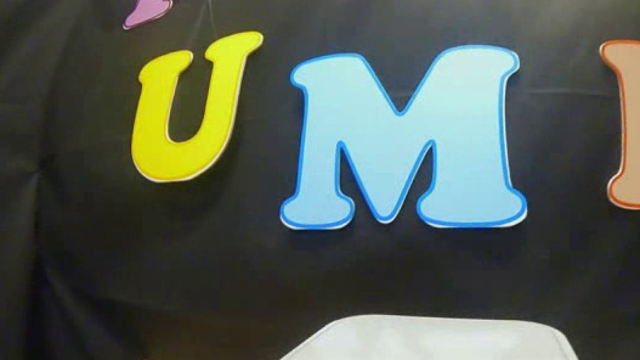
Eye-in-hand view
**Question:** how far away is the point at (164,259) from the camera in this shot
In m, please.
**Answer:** 0.695 m

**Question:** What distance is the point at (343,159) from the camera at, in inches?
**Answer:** 21.5 in

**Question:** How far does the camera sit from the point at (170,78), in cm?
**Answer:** 72.0 cm

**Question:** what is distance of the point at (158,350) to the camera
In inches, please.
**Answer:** 29.1 in

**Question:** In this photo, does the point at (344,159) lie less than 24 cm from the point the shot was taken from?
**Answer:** no

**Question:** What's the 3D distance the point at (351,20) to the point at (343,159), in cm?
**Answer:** 27.2 cm

